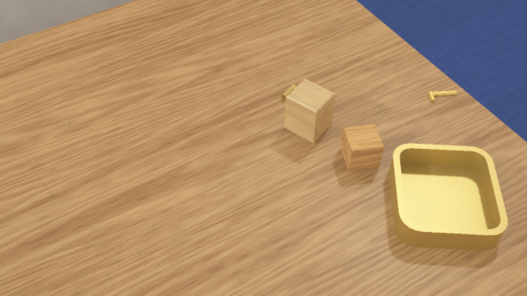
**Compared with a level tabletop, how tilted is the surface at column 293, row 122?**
90°

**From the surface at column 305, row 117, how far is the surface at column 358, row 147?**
7.1 cm

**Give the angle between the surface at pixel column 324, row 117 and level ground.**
90°

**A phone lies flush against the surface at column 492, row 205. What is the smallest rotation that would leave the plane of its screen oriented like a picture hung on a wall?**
1°

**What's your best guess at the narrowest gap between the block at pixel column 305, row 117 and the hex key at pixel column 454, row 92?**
13.0 cm

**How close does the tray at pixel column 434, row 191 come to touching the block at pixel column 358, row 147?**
1.1 cm

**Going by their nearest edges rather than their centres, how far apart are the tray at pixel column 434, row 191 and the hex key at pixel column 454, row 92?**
9.6 cm

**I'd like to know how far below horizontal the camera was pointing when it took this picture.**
49°

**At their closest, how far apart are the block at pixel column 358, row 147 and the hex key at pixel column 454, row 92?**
10.7 cm

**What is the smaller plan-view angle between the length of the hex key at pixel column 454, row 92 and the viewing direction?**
85°

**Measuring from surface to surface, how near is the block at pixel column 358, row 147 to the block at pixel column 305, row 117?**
2.8 cm

